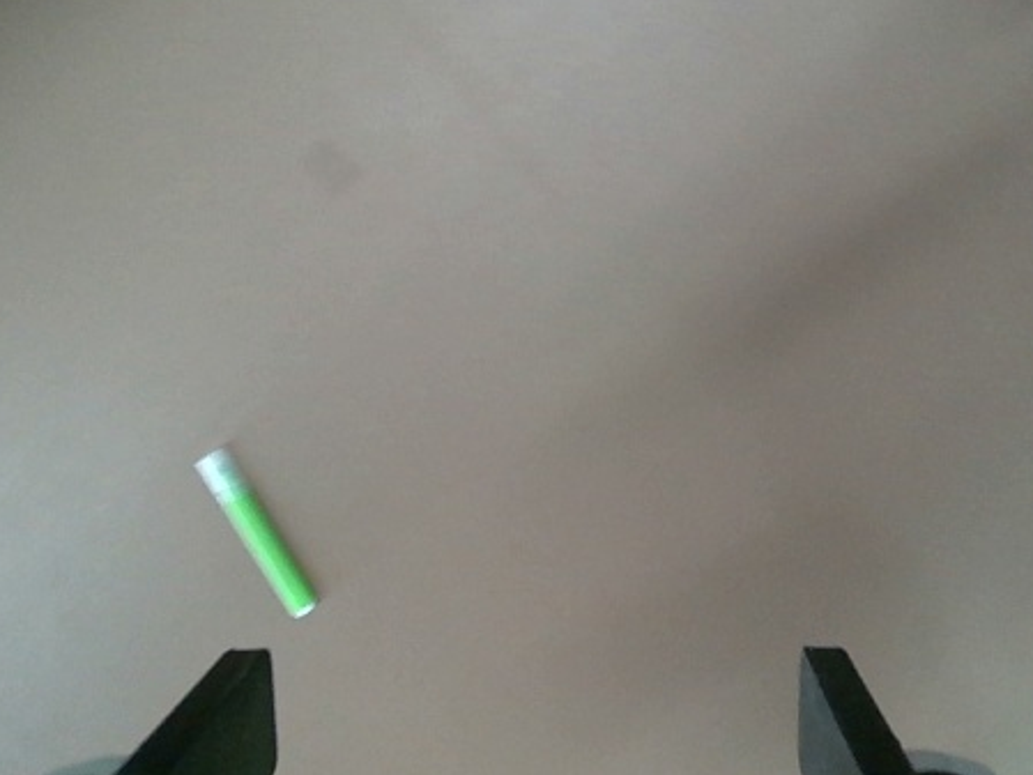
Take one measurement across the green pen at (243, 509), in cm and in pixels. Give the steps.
Real size ≈ 13.1 cm
Edges: (208, 454), (308, 611)
Apparent size = √((308 − 208)² + (611 − 454)²) = 186 px
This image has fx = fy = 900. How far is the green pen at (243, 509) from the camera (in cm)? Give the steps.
Distance from the camera = focal length × real size / apparent size = 900 × 13.1 / 186 = 63.4 cm
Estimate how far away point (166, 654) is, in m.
0.658
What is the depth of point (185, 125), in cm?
53.9
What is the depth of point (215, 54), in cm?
52.4
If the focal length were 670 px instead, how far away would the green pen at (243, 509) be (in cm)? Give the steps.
Distance from the camera = focal length × real size / apparent size = 670 × 13.1 / 186 = 47.2 cm
